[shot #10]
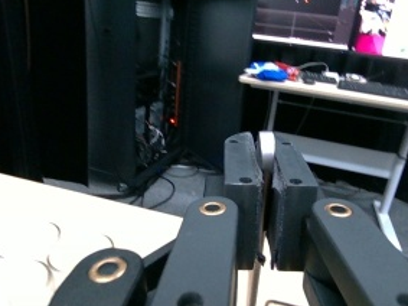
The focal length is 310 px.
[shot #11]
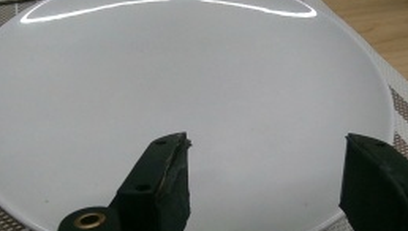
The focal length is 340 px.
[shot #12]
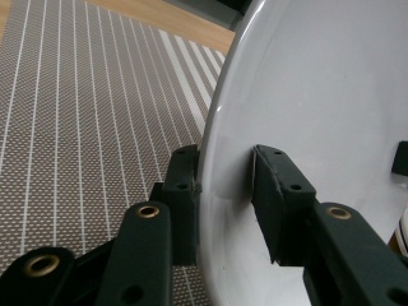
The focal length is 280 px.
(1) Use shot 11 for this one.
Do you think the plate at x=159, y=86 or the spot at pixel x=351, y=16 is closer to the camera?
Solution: The plate at x=159, y=86.
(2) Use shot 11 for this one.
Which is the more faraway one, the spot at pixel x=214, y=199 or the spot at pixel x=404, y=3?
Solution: The spot at pixel x=404, y=3.
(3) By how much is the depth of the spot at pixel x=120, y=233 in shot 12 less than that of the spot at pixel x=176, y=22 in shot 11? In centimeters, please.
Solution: 16 centimetres.
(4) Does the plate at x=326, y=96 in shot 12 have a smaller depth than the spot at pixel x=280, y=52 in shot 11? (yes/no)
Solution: Yes.
